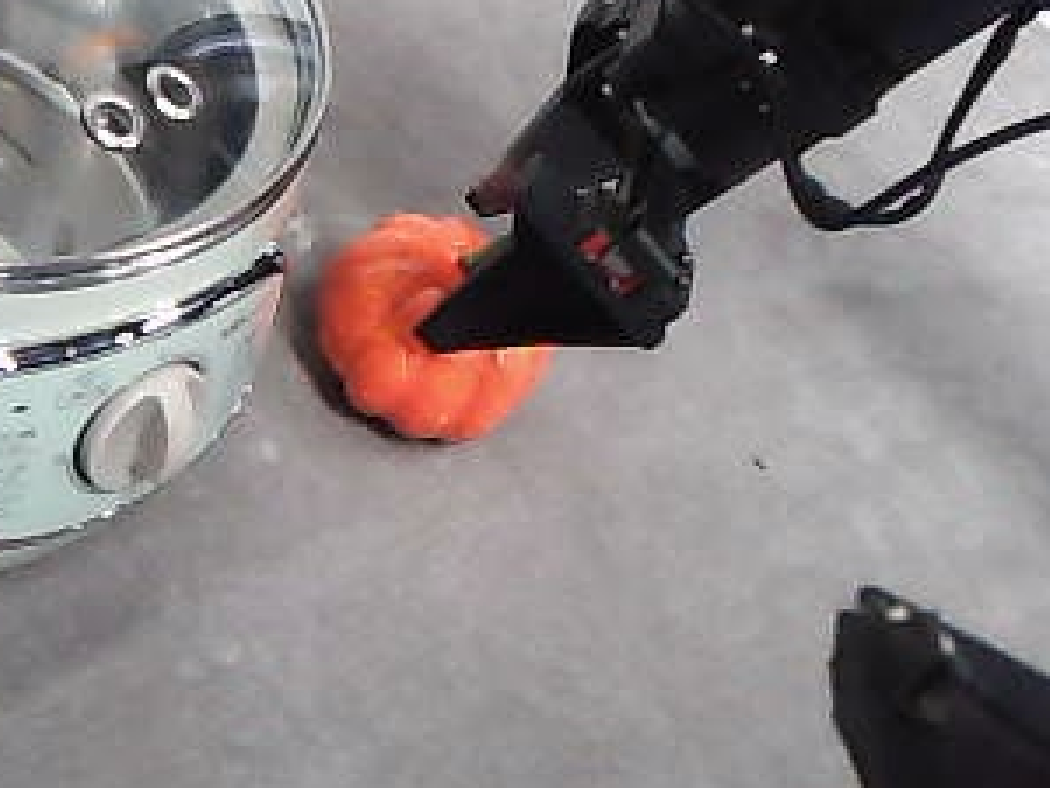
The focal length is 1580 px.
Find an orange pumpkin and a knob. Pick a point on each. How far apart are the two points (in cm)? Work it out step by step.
Orange pumpkin: at (397, 271), depth ≈ 53.8 cm
Knob: at (138, 439), depth ≈ 40.5 cm
Difference across the image ≈ 8.8 cm
Depth difference = 53.8 - 40.5 = 13.3 cm
Distance = √(difference across the image² + depth difference²) = √(8.8² + 13.3²) = 15.9 cm
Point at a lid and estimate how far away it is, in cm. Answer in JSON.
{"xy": [47, 64], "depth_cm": 51.3}
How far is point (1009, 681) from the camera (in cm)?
11.1
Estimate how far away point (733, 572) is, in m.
0.56
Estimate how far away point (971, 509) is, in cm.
62.7
